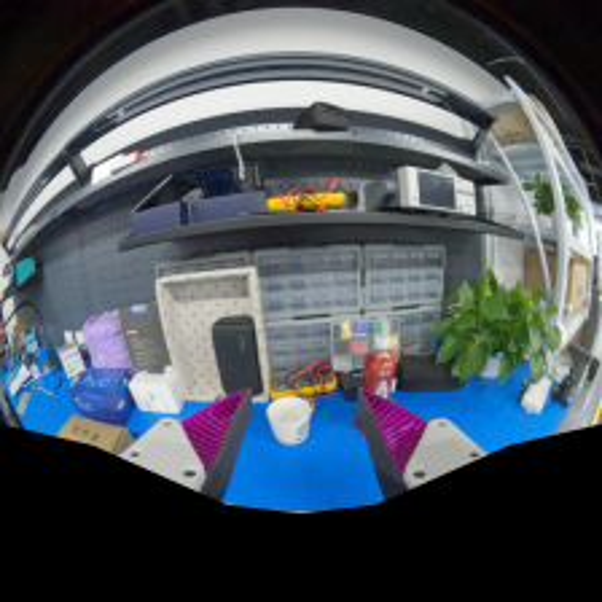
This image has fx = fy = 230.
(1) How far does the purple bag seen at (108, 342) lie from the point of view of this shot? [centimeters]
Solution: 52.6 cm
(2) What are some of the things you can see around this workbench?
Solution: Leafy plant, white cup, red bottle, clear drawers, shelf, boxes, purple bag
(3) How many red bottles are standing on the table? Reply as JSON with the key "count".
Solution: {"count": 1}
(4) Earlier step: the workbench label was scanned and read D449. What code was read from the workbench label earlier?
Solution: The workbench label read D449.
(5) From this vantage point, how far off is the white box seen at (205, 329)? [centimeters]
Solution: 59.9 cm
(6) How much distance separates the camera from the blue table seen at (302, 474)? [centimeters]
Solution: 35.2 cm
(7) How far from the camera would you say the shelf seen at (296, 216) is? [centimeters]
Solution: 43.5 cm
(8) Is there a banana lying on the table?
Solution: No, there isn't.
